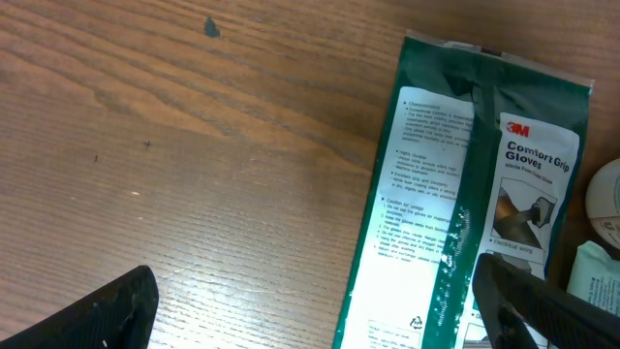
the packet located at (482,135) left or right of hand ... right
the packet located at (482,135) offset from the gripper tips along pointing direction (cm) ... 13
